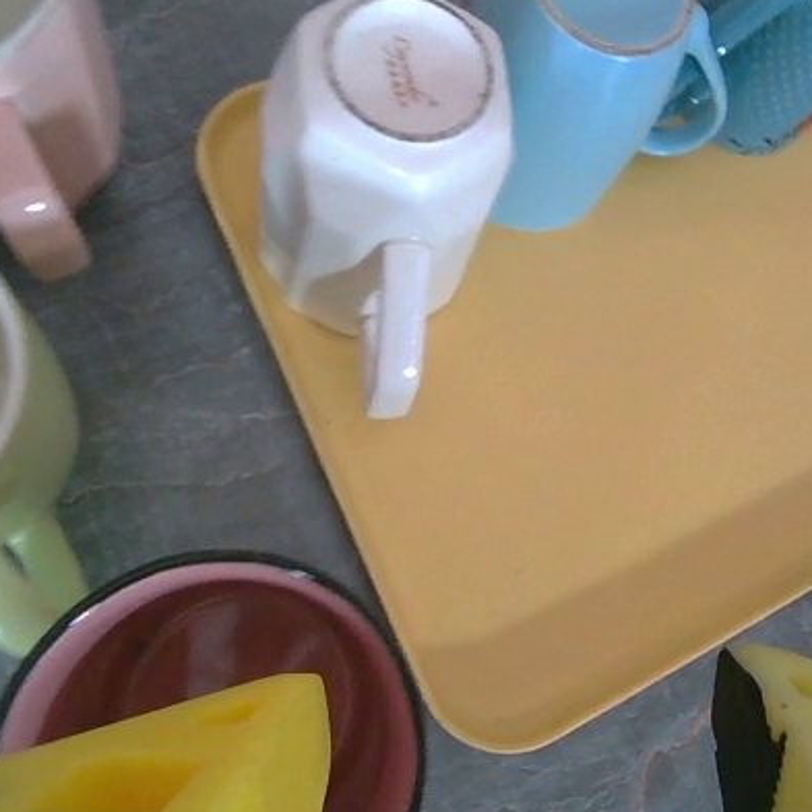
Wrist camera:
The displacement taking the white mug at x=387, y=145 to the maroon mug at x=184, y=627, expressed in the camera's left/right, up/down and forward/back, is 75 mm to the left, 142 mm down and 54 mm forward.
Distance to the camera of the white mug at x=387, y=145, compared with the yellow tray at x=699, y=393: closer.
For the yellow tray at x=699, y=393 to get to the maroon mug at x=184, y=627, it must be dragged across the image to the left.
